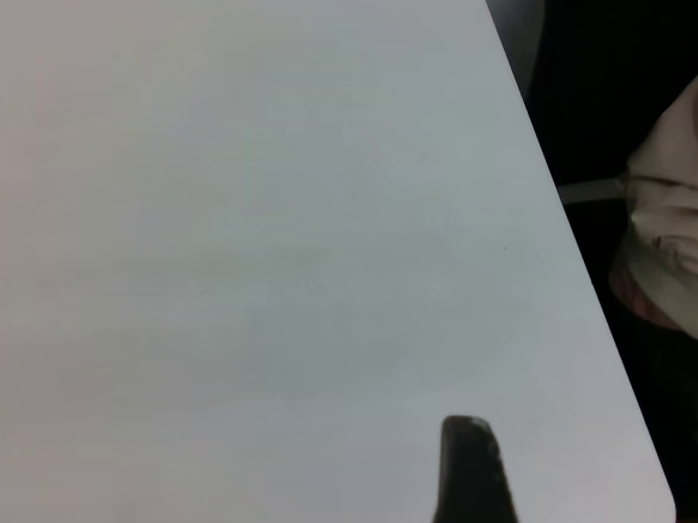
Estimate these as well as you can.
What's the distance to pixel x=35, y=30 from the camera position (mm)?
About 627 mm from the camera.

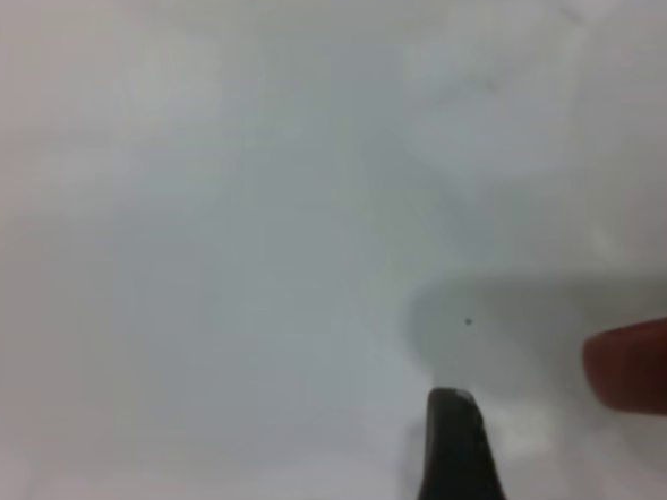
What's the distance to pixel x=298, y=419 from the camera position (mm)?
About 167 mm from the camera.

